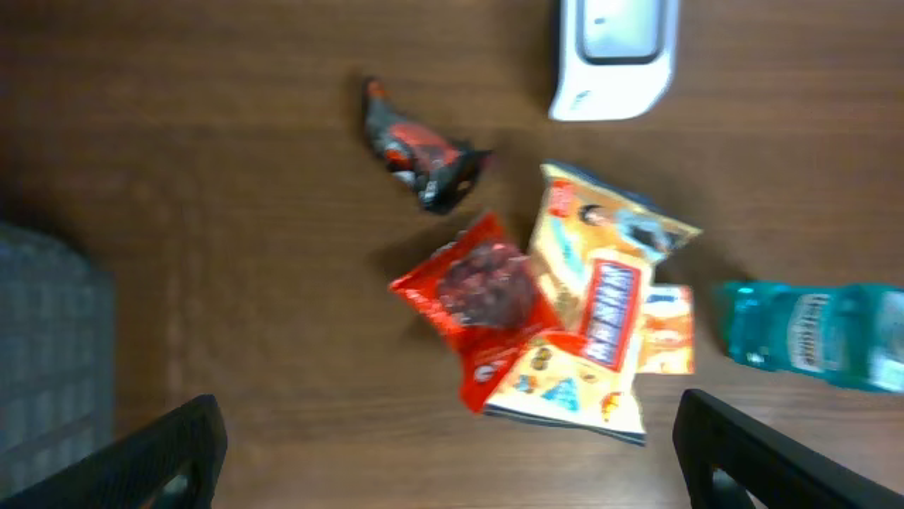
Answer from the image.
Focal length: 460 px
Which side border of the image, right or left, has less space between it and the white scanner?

Right

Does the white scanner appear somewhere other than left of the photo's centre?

Yes

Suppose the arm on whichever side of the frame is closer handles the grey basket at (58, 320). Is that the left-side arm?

Yes

